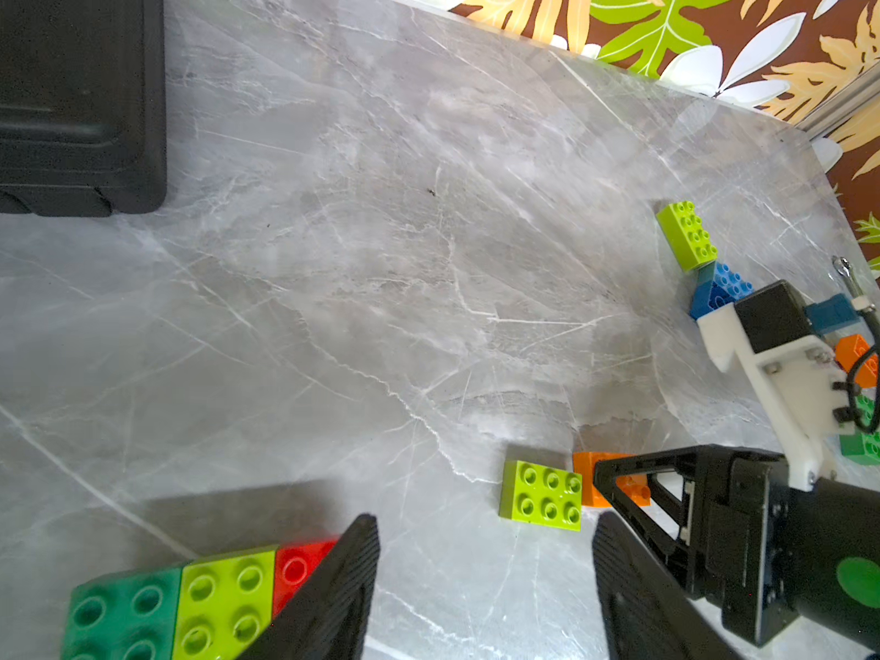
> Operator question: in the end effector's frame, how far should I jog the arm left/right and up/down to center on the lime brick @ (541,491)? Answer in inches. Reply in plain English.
In the end effector's frame, pointing the fingers straight at the lime brick @ (541,491) calls for a shift of 1.3 inches to the right and 3.9 inches down.
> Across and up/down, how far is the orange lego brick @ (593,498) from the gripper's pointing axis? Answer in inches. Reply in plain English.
The sideways and vertical offset from the gripper's axis to the orange lego brick @ (593,498) is 2.7 inches to the right and 4.4 inches down.
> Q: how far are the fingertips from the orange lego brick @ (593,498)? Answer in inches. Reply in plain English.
From the fingertips, the distance to the orange lego brick @ (593,498) comes to 6.6 inches.
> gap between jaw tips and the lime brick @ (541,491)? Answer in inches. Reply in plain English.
Straight-line range from the fingertips to the lime brick @ (541,491): 5.7 inches.
